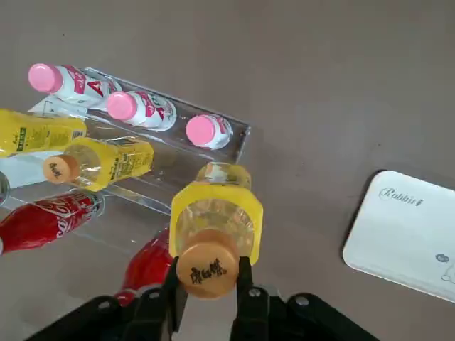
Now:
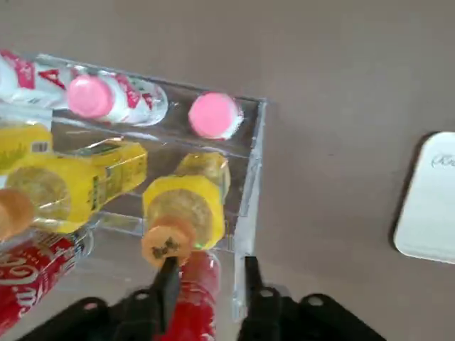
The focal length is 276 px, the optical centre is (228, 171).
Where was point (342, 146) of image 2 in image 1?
[308, 170]
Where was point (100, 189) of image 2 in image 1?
[118, 167]
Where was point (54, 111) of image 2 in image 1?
[89, 109]
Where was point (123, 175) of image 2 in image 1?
[134, 162]
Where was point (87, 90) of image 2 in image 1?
[120, 101]
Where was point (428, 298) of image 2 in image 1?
[366, 308]
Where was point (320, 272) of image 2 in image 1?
[279, 271]
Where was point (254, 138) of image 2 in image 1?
[239, 153]
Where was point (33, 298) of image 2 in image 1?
[65, 227]
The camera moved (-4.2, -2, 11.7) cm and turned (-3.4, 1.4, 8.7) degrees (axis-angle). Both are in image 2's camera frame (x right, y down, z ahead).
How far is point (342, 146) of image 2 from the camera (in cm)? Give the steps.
Match in image 1: (308, 170)
Lens distortion: small
Without the rotation = (308, 170) rotated by (3.4, -1.4, -8.7) degrees = (299, 142)
Parallax in x = 299 - 342 = -43 px
Pixels from centre = 299 - 228 = 71 px
Depth = (focal length · move right - pixels from centre · move ahead) / parallax = (276 · (-4.2) - 71 · 11.7) / (-43) = (-1159.2 - 830.7) / (-43) = -1989.9 / (-43) = 46.3 cm
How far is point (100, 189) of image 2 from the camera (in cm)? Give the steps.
Match in image 1: (118, 167)
Lens distortion: small
Without the rotation = (118, 167) rotated by (3.4, -1.4, -8.7) degrees = (109, 168)
Parallax in y = 168 - 189 = -21 px
Pixels from centre = 168 - 171 = -3 px
Depth = (focal length · move down - pixels from centre · move ahead) / parallax = (276 · (-2) - (-3) · 11.7) / (-21) = (-552 - (-35.1)) / (-21) = -516.9 / (-21) = 24.6 cm
